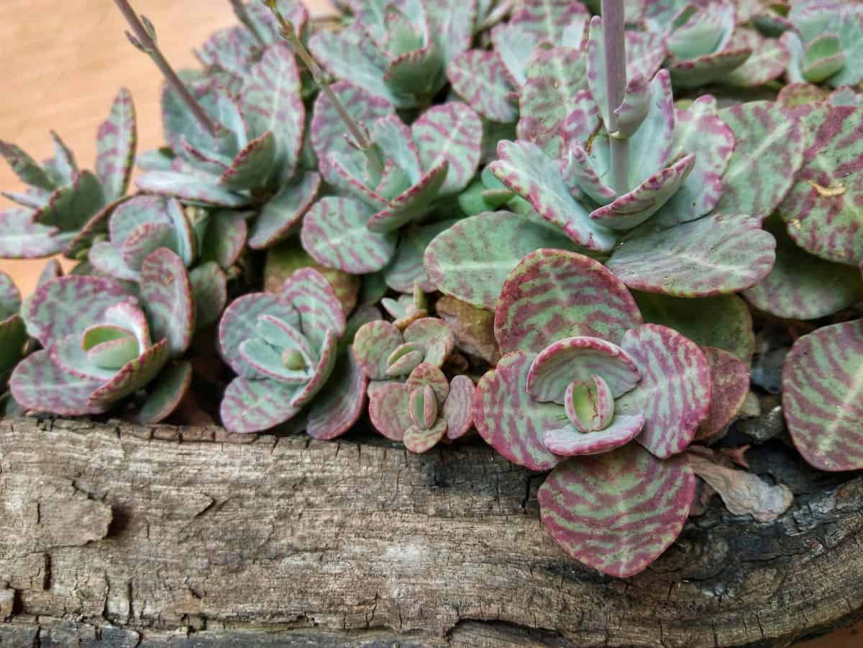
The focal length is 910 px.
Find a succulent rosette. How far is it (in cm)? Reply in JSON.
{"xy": [595, 410], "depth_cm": 28.8}
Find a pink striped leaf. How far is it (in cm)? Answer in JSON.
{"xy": [695, 255], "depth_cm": 28.3}
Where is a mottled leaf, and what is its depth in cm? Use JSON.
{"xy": [617, 507], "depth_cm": 27.5}
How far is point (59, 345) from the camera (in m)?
0.36
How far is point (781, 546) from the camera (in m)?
0.29
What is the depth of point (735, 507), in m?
0.30
